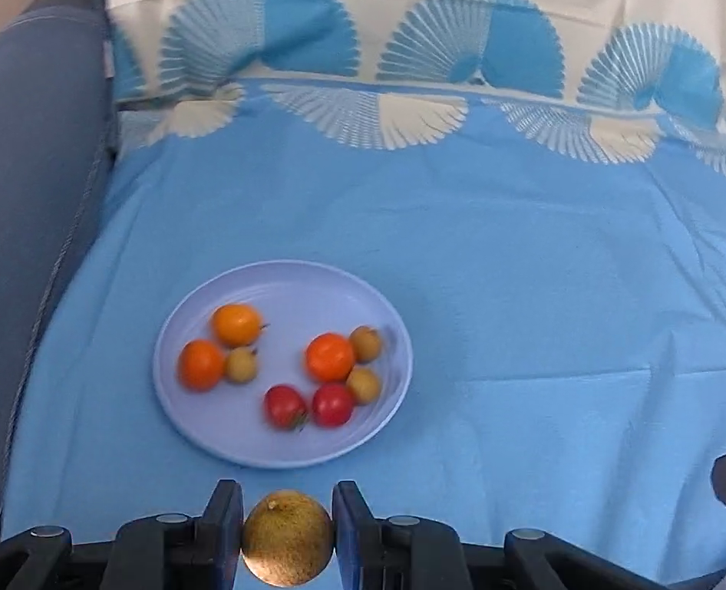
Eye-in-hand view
Between pixel (369, 396) and the small brown fruit seen at (286, 547), the one that comes first in depth is the small brown fruit seen at (286, 547).
In this image, the depth of pixel (562, 406) is roughly 42 cm.
Measured from the camera, pixel (612, 476) is 38 cm away.
The distance from the camera to pixel (333, 439) is 38 cm.
Comparing pixel (135, 504) and pixel (627, 54), the smaller distance from the camera belongs to pixel (135, 504).
